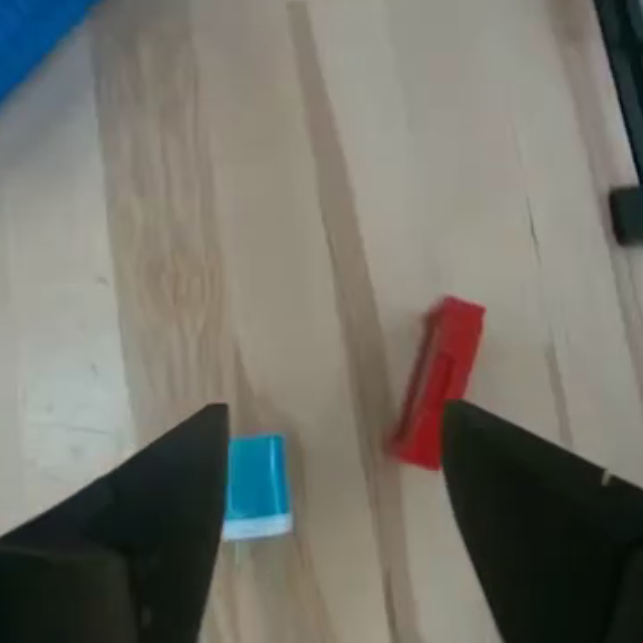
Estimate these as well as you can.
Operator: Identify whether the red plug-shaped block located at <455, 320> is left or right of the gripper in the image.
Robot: Right
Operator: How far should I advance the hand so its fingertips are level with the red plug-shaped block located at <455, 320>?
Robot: ~10.2 cm
